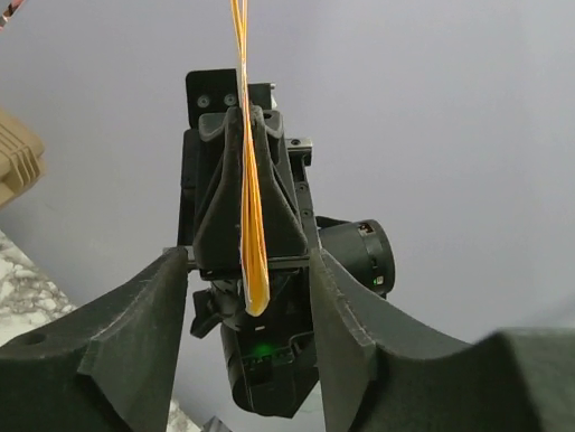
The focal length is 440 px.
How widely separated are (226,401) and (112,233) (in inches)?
14.80

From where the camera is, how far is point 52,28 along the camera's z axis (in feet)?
2.309

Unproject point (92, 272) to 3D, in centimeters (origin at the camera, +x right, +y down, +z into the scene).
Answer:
(-35.7, 10.3, 78.7)

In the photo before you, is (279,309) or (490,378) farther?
(279,309)

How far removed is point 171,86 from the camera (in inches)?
27.83

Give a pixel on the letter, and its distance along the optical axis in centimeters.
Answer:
[247,152], 15.6 centimeters

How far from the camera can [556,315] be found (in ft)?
2.393

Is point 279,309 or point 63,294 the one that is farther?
point 63,294

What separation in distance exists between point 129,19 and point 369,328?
0.749 metres

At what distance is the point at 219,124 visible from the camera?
25.1cm

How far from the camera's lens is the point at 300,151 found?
0.898 ft

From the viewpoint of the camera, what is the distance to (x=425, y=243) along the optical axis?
2.370 ft

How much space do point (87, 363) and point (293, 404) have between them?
0.937 ft

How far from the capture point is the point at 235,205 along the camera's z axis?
177 mm

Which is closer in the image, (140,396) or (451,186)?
(140,396)

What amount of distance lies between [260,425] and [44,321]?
1.411 ft

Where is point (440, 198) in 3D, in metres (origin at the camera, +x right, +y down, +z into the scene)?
(0.241, -0.028, 0.705)

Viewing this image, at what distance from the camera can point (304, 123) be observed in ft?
2.291
